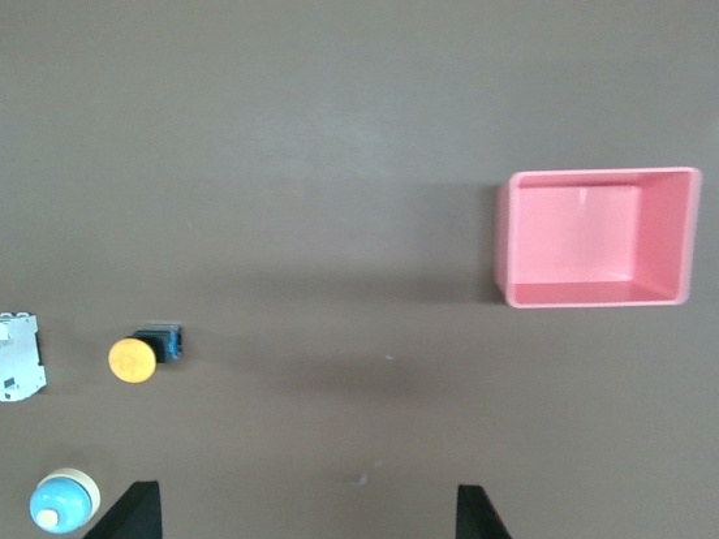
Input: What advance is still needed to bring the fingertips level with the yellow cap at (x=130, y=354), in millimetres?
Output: 263 mm
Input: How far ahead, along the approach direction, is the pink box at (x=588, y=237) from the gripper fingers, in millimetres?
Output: 317 mm
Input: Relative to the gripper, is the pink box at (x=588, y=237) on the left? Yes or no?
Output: no
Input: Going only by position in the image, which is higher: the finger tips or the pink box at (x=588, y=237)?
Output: the pink box at (x=588, y=237)
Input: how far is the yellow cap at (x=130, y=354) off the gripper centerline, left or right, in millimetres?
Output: left 169 mm
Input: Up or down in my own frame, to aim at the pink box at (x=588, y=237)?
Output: up
